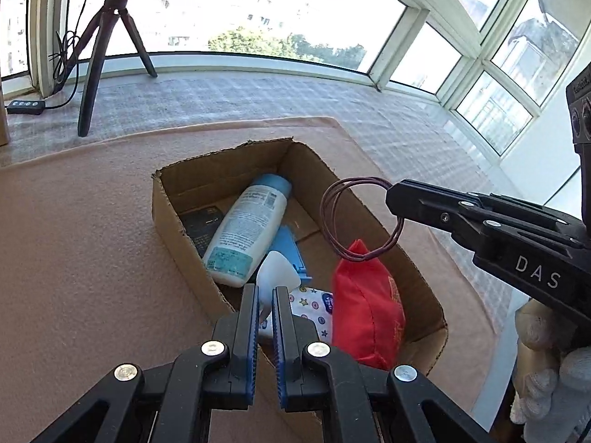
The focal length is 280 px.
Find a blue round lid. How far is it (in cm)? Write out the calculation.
Position in the image: (269, 180)
Opposite edges: (258, 177), (291, 190)
Apparent size = √((291 − 258)² + (190 − 177)²) = 35 px
Physical size ≈ 3.7 cm
Distance = focal length × physical size / apparent size = 280 × 3.7 / 35 = 29.6 cm
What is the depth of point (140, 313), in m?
0.201
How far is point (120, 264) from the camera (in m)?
0.219
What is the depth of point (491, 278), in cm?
40.2
